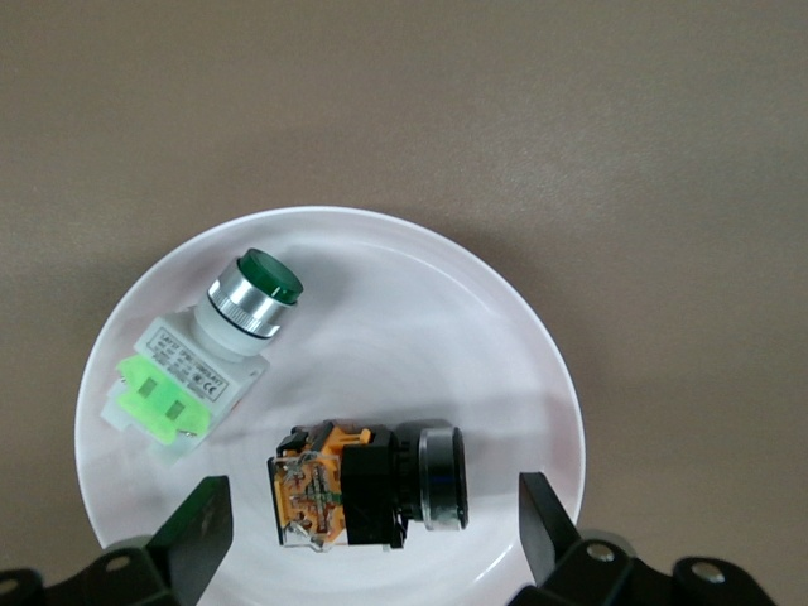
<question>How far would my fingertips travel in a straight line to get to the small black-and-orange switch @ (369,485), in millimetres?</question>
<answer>2</answer>
